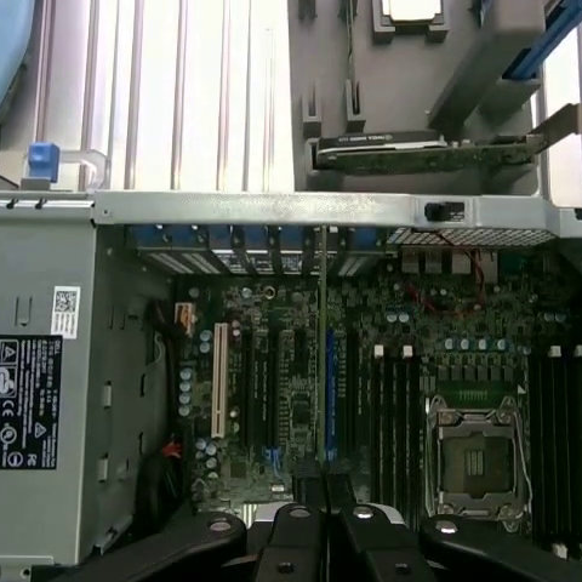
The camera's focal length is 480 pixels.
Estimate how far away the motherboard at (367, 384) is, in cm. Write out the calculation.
True size ≈ 27.2 cm
Opposite edges: (180, 375), (529, 392)
Apparent size = √((529 − 180)² + (392 − 375)²) = 349 px
Depth = focal length × true size / apparent size = 480 × 27.2 / 349 = 37.4 cm
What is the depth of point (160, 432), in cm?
35.3
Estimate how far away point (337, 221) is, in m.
0.234
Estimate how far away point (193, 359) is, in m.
0.375
